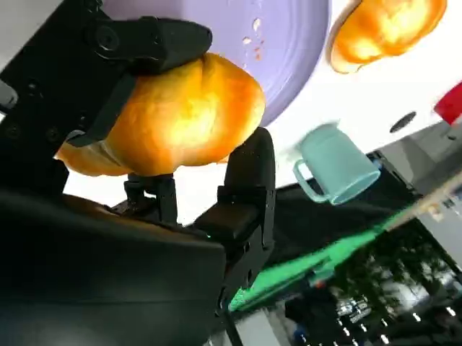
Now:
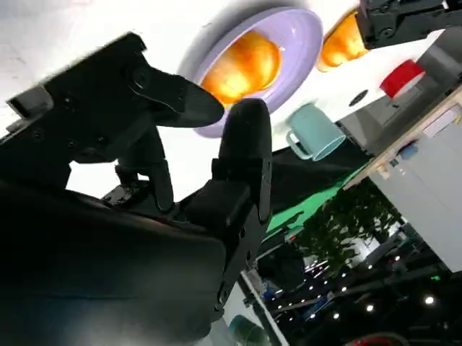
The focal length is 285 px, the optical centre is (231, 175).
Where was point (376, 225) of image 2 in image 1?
[426, 272]
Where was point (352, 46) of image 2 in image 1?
[390, 30]
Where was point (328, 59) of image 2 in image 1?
[349, 51]
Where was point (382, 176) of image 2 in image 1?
[434, 218]
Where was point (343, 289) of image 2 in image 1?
[384, 338]
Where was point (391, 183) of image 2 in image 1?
[445, 226]
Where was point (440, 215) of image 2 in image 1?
out of view
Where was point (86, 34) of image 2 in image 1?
out of view
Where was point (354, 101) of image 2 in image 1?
[396, 126]
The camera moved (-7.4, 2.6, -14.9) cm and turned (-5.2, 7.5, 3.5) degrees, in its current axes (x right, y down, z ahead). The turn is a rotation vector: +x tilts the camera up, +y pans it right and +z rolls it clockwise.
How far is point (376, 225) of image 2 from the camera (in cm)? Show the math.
Same point in image 1: (426, 272)
Lens distortion: small
With the camera's turn undone = (426, 272) rotated by (5.2, -7.5, -3.5) degrees = (376, 228)
Shift in y = 228 - 225 = 3 px, too small to triangulate
Depth ~ 405.6 cm
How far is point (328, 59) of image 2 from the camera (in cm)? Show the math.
Same point in image 1: (349, 51)
Lens distortion: small
With the camera's turn undone = (349, 51) rotated by (5.2, -7.5, -3.5) degrees = (303, 19)
Shift in y = 19 - 59 = -40 px
Pixels from centre = 19 - 175 = -156 px
Depth = (focal length * move down - pixels from centre * move ahead) / shift = (285 * 2.6 - (-156) * (-14.9)) / (-40) = (741 - 2324.4) / (-40) = -1583.4 / (-40) = 39.6 cm
